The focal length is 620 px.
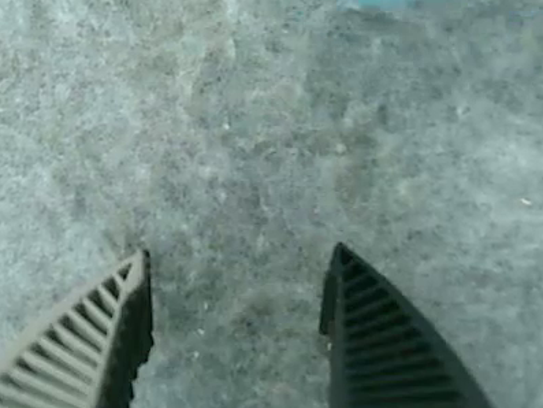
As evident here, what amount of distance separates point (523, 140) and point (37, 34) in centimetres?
12.1

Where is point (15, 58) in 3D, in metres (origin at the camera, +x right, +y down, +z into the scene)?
(-0.065, -0.037, 0.152)

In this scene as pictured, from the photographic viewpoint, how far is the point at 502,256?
0.472 ft

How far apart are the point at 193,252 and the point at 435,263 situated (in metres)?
0.055

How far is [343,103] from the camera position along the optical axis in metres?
0.150

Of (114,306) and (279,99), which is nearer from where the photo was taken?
(114,306)

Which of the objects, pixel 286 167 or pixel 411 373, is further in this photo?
pixel 286 167

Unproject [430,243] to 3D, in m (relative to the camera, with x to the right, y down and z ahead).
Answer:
(0.036, 0.009, 0.144)

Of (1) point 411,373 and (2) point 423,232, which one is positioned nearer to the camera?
(1) point 411,373

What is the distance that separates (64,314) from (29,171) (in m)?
0.055

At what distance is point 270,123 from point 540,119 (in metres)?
0.063

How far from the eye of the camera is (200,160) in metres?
0.148

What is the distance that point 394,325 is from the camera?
0.109 meters

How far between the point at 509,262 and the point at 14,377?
0.350 feet

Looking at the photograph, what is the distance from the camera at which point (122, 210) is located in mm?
146

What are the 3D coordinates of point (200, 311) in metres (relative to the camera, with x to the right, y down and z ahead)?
(-0.017, 0.025, 0.143)

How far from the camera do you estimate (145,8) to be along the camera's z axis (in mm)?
154

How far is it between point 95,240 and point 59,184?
1.7 cm

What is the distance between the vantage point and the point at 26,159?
5.84 inches

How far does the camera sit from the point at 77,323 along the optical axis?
0.104 m

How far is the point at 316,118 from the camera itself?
0.149 m
